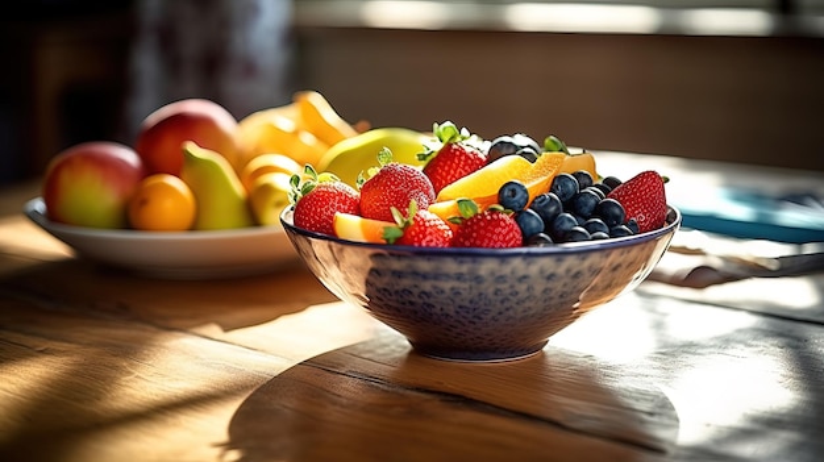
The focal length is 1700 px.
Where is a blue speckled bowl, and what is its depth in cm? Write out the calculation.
Location: (479, 287)
Endpoints: (329, 287), (649, 271)
Size in the image = sqrt((649 - 329)**2 + (287 - 271)**2) = 320 px
Real size ~ 17.6 cm
Depth = focal length * real size / size in the image = 1700 * 17.6 / 320 = 93.5 cm
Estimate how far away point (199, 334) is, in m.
1.04
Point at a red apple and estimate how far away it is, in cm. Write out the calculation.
Location: (92, 184)
Endpoints: (46, 205), (141, 159)
Size in the image = sqrt((141 - 46)**2 + (205 - 159)**2) = 106 px
Real size ~ 7.5 cm
Depth = focal length * real size / size in the image = 1700 * 7.5 / 106 = 120.3 cm
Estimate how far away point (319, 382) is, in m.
0.96
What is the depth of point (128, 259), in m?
1.17
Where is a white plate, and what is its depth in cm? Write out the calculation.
Location: (174, 248)
Endpoints: (24, 211), (295, 258)
Size in the image = sqrt((295 - 24)**2 + (258 - 211)**2) = 275 px
Real size ~ 18.8 cm
Depth = focal length * real size / size in the image = 1700 * 18.8 / 275 = 116.2 cm
